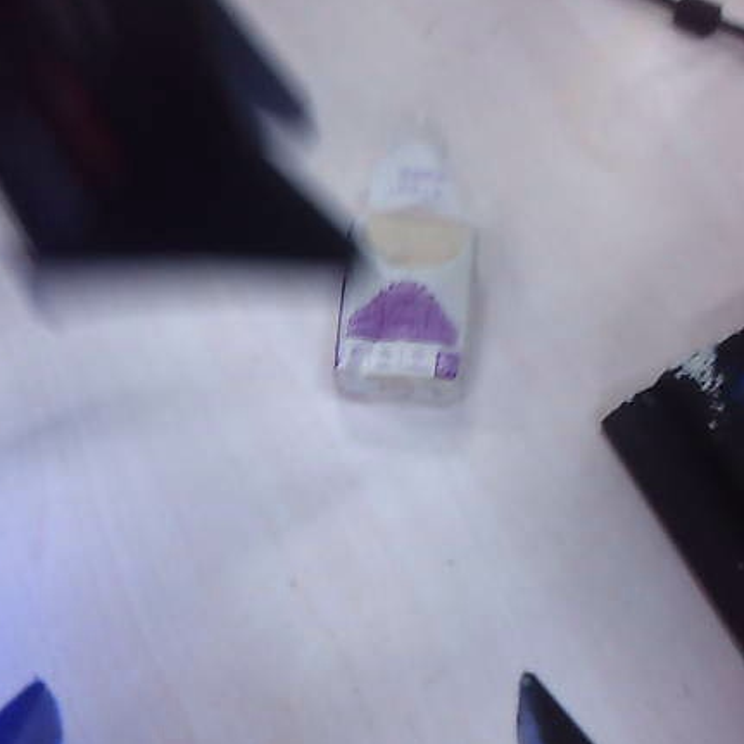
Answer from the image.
I want to know how far the packet at pixel (406, 309) is from the camera.
=> 31.6 centimeters
What is the lateral distance, with direction, from the gripper tips to the packet at pixel (406, 309)?
=> 1.9 centimeters to the right
